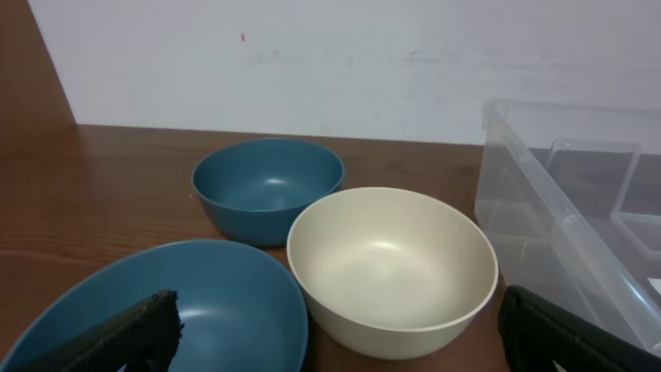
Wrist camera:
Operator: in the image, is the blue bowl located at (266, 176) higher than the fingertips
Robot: yes
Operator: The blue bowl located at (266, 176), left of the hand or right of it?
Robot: left
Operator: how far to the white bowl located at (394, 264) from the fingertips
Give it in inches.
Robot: ~10.1 in
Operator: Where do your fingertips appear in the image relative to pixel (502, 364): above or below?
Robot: above
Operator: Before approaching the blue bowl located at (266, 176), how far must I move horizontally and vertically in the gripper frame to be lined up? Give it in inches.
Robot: left 3.5 in, down 4.5 in
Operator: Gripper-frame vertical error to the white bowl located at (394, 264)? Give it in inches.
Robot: down 5.8 in
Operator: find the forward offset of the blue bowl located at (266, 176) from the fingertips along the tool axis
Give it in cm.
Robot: ~34.3 cm
